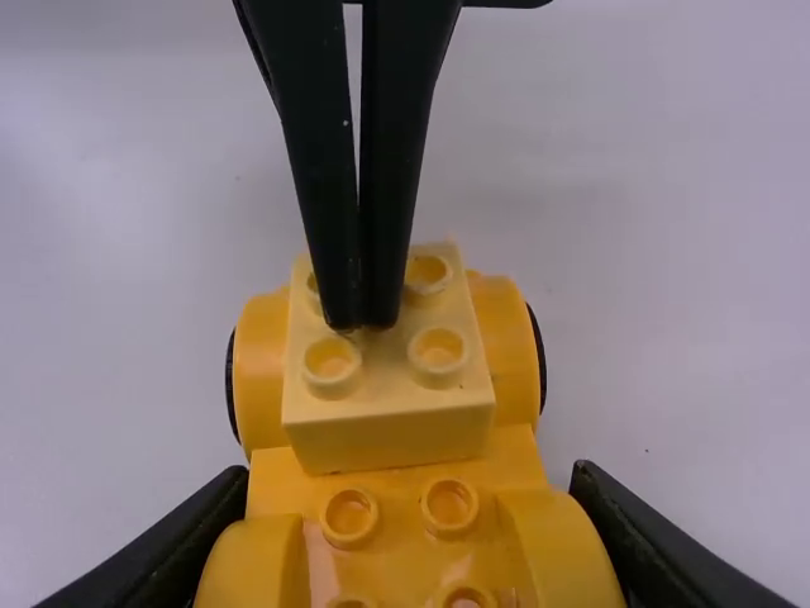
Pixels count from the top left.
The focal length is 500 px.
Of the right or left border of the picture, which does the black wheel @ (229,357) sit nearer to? Left.
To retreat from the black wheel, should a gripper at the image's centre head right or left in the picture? Right.
